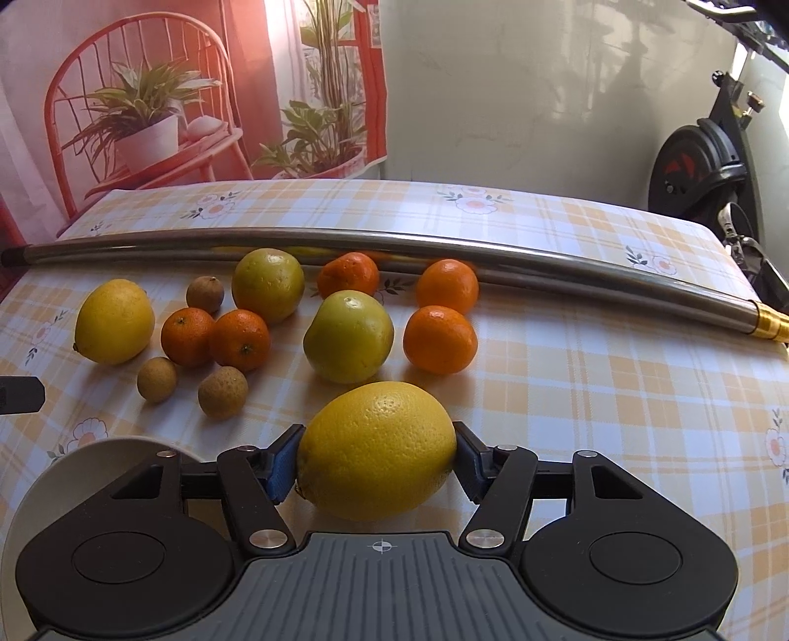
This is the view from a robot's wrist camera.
Q: Set the gripper width for the fruit at <376, 450>: how wide is it?
A: 0.052 m
